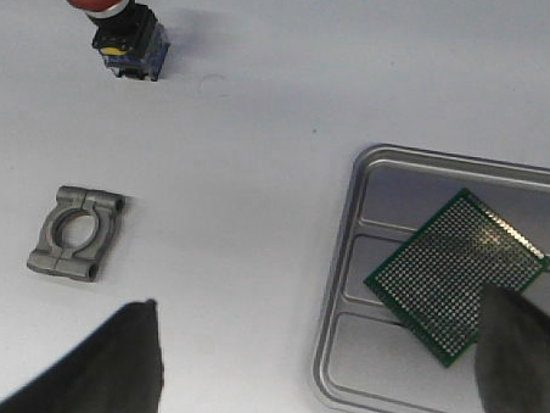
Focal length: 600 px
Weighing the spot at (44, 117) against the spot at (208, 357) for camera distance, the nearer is the spot at (208, 357).
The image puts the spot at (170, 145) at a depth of 38.1 cm.
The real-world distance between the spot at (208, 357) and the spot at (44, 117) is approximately 19.8 cm.
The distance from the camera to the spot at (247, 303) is 33.3 cm.
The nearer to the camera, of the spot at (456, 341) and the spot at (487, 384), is the spot at (487, 384).
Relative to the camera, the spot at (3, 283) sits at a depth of 36.1 cm.
